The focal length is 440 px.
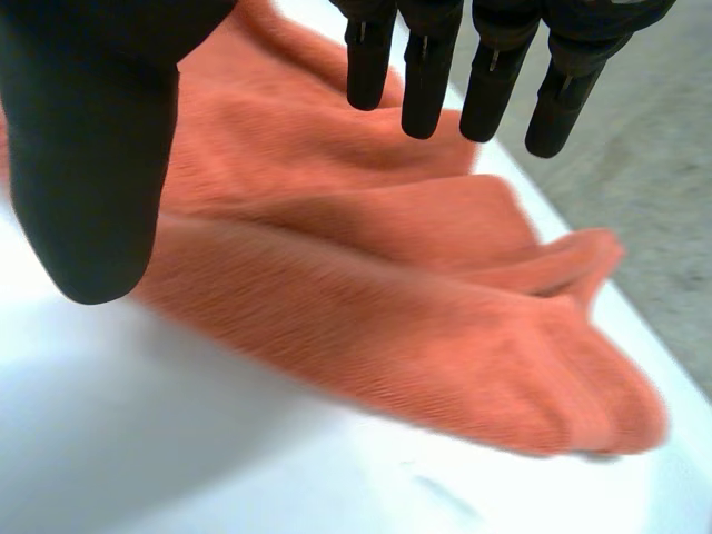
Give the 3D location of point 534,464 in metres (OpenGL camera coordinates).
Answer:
(0.098, -0.109, -0.235)

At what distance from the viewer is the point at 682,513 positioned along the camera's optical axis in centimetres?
30.0

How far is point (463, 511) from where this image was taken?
196 mm

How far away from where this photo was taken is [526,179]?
65.2cm

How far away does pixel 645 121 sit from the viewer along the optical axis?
55.4 centimetres

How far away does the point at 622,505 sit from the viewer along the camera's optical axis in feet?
0.858

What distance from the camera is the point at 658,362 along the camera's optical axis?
50.4cm

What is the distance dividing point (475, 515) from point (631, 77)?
0.594 meters

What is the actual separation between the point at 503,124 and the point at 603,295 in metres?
0.298

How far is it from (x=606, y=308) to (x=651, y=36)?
348 millimetres

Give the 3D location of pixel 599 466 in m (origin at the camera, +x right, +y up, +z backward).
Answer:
(0.153, -0.126, -0.269)

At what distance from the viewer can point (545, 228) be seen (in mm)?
578

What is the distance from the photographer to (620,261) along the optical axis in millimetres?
580

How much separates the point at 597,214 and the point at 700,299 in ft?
0.517

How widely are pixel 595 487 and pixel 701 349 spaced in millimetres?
393

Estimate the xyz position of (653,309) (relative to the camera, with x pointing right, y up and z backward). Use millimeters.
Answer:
(388, -60, -559)

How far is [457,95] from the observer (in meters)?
0.708

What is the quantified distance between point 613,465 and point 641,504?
0.089ft
